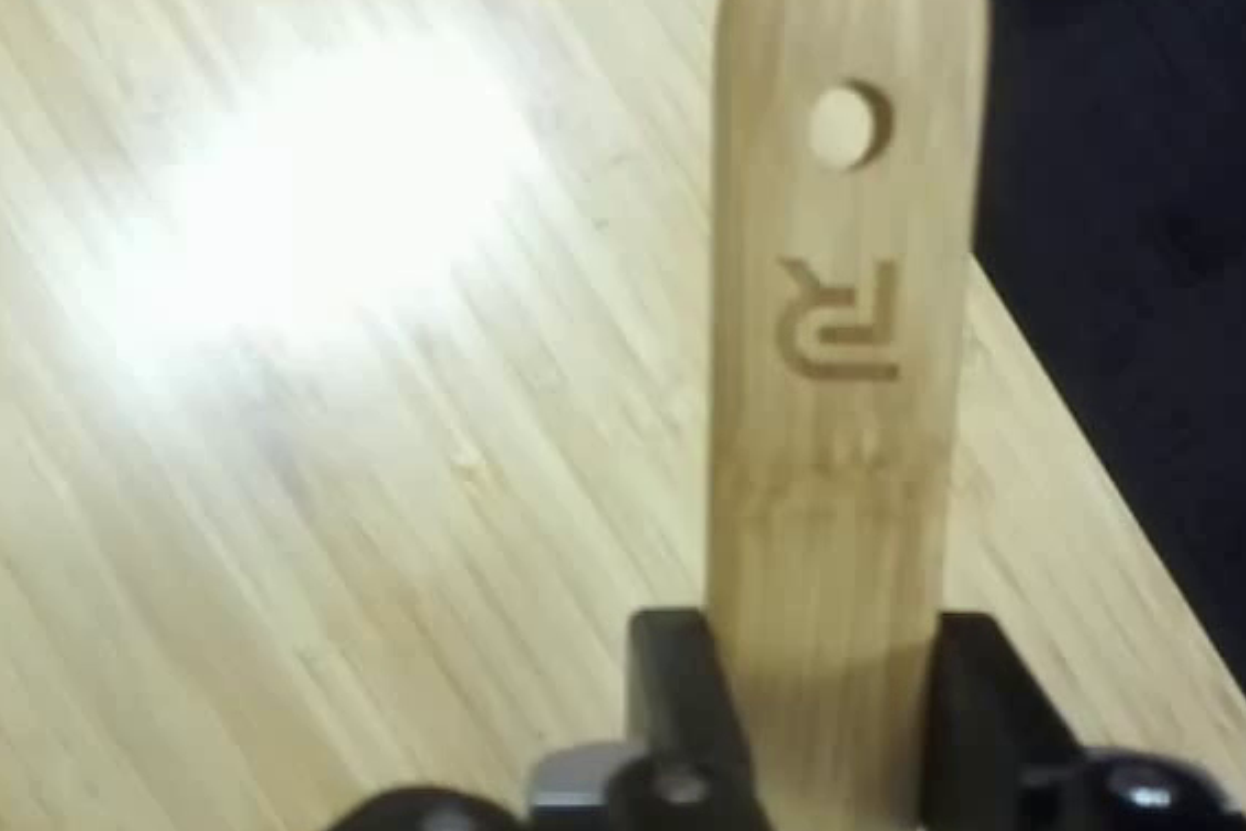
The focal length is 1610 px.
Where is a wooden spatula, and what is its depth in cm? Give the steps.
Pixel: (855, 7)
Opposite edges: (710, 446), (949, 460)
Size in pixels = sqrt((949 - 710)^2 + (460 - 446)^2) = 239 px
True size: about 2.3 cm
Distance = focal length * true size / size in pixels = 1610 * 2.3 / 239 = 15.5 cm
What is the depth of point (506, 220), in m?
0.300
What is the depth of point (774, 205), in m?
0.147
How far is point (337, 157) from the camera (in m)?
0.295
